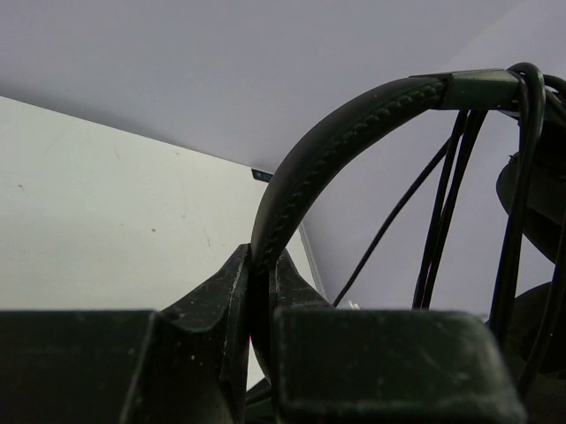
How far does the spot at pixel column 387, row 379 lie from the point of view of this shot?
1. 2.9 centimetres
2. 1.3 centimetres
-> 1
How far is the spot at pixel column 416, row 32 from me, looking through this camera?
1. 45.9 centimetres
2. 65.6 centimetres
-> 2
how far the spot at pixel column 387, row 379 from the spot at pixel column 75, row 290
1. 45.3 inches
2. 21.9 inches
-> 2
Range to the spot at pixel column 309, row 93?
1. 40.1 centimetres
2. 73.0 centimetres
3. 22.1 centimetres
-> 2
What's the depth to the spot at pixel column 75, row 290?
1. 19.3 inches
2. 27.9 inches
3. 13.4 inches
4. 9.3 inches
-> 1
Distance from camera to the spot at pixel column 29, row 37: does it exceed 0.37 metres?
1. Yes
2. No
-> 1
